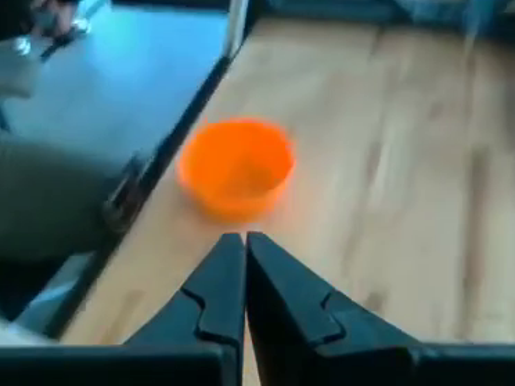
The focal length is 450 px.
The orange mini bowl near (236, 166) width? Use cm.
11.6 centimetres

